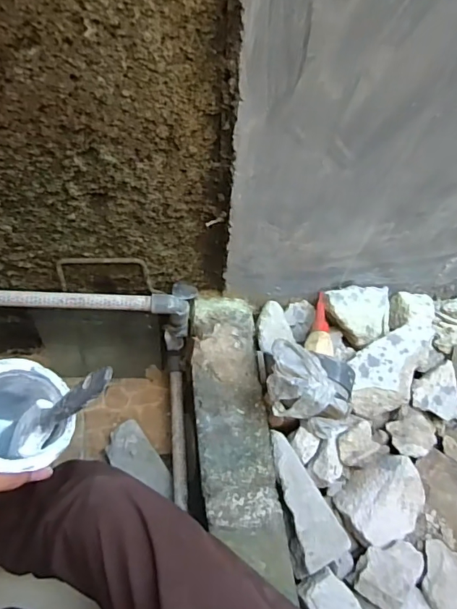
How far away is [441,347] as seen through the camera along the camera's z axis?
773mm

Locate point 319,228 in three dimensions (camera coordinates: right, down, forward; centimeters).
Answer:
(12.3, -10.3, 62.7)

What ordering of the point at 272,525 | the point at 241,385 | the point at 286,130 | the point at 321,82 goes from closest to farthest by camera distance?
the point at 321,82 → the point at 286,130 → the point at 272,525 → the point at 241,385

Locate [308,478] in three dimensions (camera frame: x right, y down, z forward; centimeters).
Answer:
(11.4, 24.7, 64.8)

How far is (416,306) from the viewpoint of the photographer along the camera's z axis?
0.798 m

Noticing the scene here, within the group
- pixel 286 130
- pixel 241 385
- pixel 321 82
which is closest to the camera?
pixel 321 82

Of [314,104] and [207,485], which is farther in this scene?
[207,485]

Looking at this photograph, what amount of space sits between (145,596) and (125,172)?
1.507 ft

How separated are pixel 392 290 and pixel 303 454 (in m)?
0.328

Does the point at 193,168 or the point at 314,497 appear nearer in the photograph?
the point at 193,168

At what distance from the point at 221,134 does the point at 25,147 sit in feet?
0.667

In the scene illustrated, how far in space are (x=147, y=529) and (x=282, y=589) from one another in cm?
21.2

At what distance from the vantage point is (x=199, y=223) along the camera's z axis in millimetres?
619

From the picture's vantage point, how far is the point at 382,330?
768 millimetres

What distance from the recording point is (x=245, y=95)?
433 mm

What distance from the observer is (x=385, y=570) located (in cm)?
60.4

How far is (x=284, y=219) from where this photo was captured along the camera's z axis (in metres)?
0.599

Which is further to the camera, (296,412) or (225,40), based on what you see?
(296,412)

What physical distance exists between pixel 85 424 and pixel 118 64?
2.147 ft

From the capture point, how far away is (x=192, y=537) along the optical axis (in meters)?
0.548

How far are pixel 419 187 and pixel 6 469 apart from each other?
541mm

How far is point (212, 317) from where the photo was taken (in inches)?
29.29

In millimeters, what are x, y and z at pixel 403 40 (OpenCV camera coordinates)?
(152, -228, 402)
